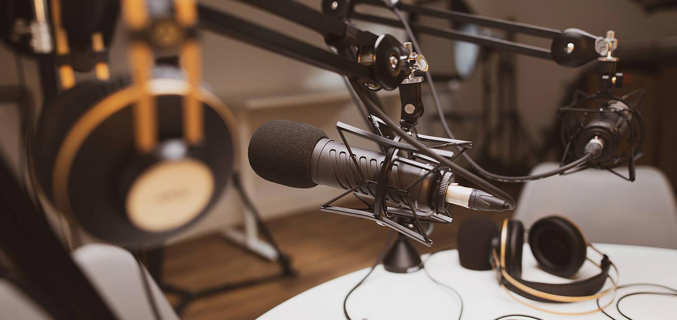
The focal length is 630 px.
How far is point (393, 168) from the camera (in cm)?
50.1
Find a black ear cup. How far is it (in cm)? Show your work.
Position in the image: (124, 165)
Edges: (34, 154), (231, 168)
Size in pixels = √((231 - 34)² + (168 - 154)²) = 197 px
Physical size ≈ 11.2 cm
Distance from the camera = focal length · physical size / size in pixels = 630 · 11.2 / 197 = 35.8 cm
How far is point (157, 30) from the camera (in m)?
0.338
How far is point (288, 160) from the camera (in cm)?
54.6
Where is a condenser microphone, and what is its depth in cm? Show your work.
Position in the image: (342, 172)
Edges: (250, 144), (506, 207)
Size in pixels = √((506 - 250)² + (207 - 144)²) = 264 px
Physical size ≈ 22.3 cm
Distance from the camera = focal length · physical size / size in pixels = 630 · 22.3 / 264 = 53.2 cm
